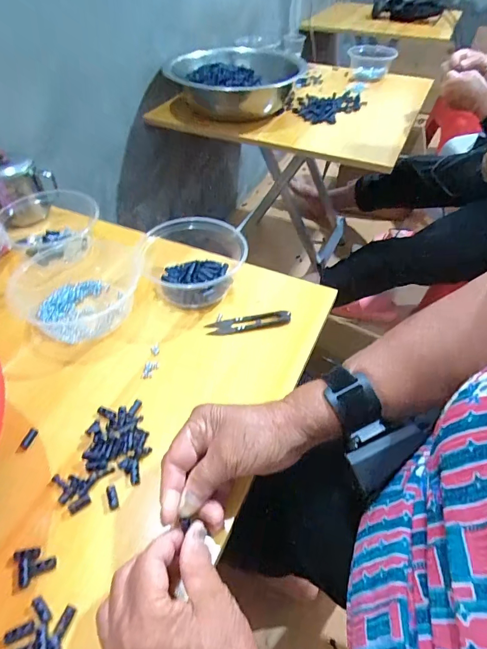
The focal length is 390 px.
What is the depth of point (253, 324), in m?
0.465
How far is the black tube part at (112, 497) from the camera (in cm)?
33.6
